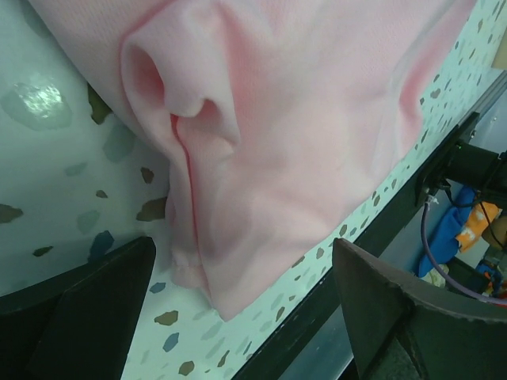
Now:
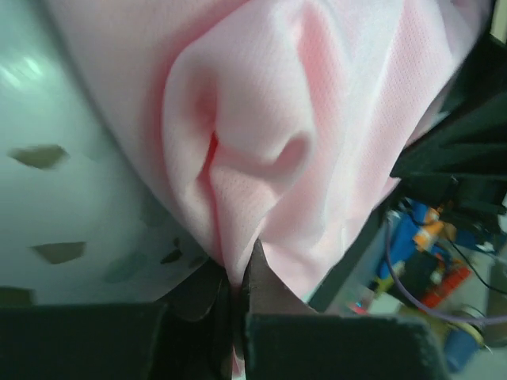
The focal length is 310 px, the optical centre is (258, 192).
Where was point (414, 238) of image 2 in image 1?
[457, 238]
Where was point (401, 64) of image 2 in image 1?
out of view
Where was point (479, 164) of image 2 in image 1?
out of view
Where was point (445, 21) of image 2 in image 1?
out of view
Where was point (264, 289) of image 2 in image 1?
on the gripper
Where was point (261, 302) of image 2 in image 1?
on the gripper
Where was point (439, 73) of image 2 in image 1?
out of view
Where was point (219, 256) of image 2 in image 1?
on the gripper
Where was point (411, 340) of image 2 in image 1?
on the gripper
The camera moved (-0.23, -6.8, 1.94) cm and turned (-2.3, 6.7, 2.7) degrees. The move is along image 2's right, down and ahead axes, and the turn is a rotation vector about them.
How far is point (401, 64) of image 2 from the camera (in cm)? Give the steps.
Match in image 1: out of view, so can't triangulate
Depth ≈ 13.6 cm
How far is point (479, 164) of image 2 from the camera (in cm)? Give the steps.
Match in image 1: out of view, so can't triangulate
Depth ≈ 19.0 cm
